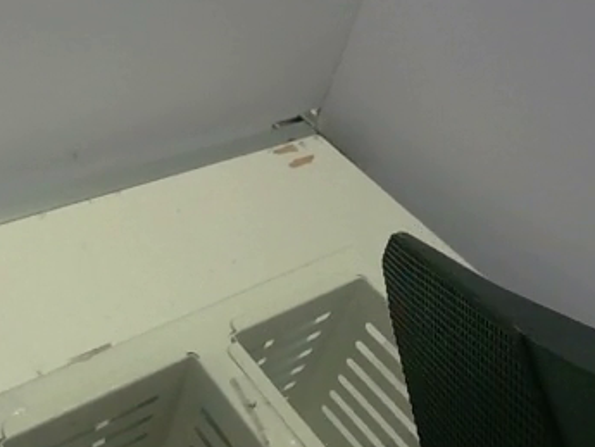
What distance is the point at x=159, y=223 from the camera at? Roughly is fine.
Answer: roughly 0.48 metres
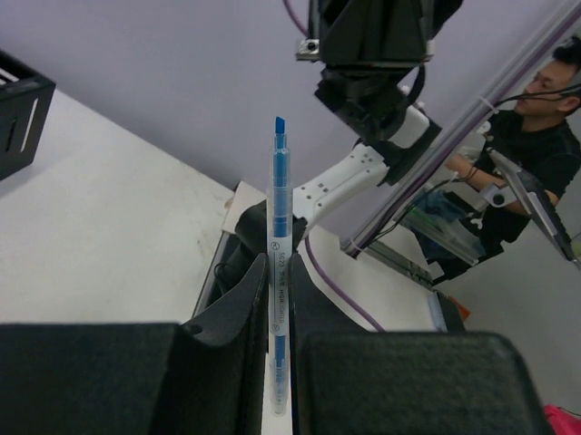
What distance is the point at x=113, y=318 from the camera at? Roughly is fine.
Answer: roughly 0.39 metres
